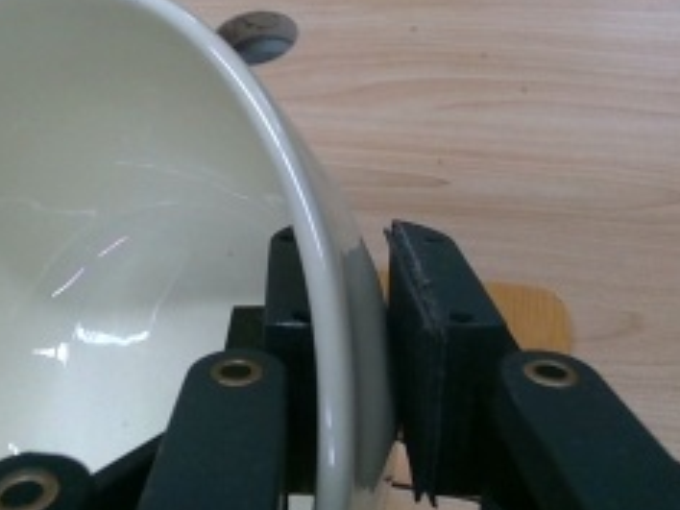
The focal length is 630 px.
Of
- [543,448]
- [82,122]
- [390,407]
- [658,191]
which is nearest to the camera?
[543,448]

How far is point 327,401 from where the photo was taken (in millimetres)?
72

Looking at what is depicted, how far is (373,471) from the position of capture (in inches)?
3.07

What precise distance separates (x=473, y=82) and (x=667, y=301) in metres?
0.139

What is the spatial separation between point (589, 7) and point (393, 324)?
31.1 centimetres

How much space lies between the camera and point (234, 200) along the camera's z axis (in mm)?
164

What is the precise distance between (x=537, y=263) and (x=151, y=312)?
0.503ft

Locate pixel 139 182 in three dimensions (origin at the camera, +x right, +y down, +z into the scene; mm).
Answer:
(-55, -20, 168)

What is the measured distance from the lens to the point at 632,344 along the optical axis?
23.1 centimetres

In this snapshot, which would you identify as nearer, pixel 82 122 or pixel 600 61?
pixel 82 122

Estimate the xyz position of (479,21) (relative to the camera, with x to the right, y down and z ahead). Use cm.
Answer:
(7.5, -12.7, 33.9)

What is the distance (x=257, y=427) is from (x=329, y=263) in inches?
0.91

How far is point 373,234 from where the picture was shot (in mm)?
265

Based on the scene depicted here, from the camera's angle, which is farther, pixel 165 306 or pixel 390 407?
pixel 165 306

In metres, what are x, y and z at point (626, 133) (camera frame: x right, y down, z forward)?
(0.128, -0.055, 0.287)

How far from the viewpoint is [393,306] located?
0.309ft

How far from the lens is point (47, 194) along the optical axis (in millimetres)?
168

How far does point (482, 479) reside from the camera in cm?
7.8

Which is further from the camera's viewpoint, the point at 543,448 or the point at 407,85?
the point at 407,85

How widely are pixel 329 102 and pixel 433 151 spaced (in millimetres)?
61

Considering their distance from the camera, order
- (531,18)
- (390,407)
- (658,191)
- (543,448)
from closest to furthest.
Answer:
1. (543,448)
2. (390,407)
3. (658,191)
4. (531,18)

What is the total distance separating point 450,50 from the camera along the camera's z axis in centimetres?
32.8

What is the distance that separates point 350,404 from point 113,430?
0.116 m
